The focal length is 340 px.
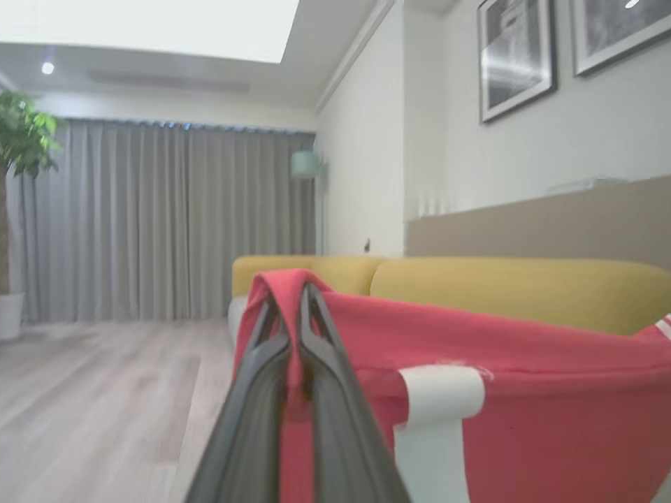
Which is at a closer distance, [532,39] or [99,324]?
[532,39]

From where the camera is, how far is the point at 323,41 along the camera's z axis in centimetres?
271.4

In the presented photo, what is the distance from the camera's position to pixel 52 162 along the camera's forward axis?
2.494 metres

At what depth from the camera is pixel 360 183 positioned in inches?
105.11

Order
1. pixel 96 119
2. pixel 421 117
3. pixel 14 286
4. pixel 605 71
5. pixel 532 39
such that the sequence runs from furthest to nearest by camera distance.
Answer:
pixel 96 119 → pixel 14 286 → pixel 421 117 → pixel 532 39 → pixel 605 71

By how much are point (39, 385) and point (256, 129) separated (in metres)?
2.974

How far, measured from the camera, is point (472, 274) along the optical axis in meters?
1.122

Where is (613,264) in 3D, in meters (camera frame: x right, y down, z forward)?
(0.624, 0.030, 0.831)

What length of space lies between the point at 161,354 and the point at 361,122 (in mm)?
2207

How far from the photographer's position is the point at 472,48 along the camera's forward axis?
192.6 cm

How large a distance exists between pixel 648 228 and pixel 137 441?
5.527 feet

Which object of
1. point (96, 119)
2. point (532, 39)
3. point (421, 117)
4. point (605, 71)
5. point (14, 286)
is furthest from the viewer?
point (96, 119)

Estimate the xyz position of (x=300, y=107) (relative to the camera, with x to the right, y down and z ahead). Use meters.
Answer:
(-0.382, -1.567, 3.773)

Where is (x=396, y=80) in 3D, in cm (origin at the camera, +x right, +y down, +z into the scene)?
(36.0, -102.3, 213.8)

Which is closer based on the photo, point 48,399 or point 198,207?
point 48,399

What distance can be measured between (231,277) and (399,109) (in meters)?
2.341

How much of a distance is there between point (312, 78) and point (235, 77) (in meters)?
0.716

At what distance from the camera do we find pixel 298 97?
11.665 feet

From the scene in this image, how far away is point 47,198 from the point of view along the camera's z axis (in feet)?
9.861

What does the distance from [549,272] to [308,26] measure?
247.5cm

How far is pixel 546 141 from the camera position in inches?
59.65

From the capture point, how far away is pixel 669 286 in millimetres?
781

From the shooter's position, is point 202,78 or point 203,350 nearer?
point 203,350
